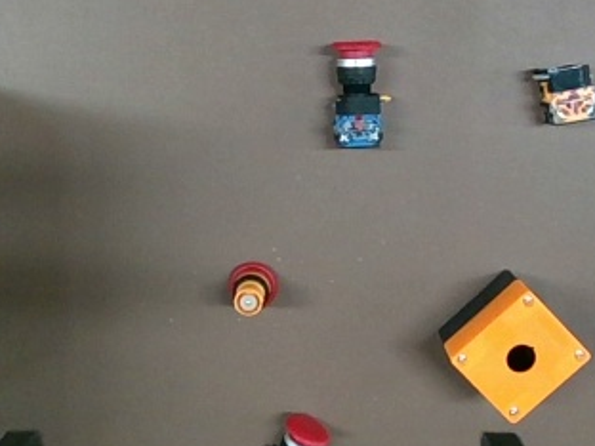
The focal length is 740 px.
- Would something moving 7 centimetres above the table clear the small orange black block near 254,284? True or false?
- True.
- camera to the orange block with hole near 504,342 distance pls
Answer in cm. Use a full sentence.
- The distance from the camera to the orange block with hole near 504,342 is 53.5 centimetres.
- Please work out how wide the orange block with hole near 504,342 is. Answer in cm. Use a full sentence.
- For the orange block with hole near 504,342, the width is 9.0 centimetres.
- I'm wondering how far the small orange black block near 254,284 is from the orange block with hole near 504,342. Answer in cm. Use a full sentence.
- The direct distance between the orange block with hole near 504,342 and the small orange black block near 254,284 works out to 18.8 centimetres.
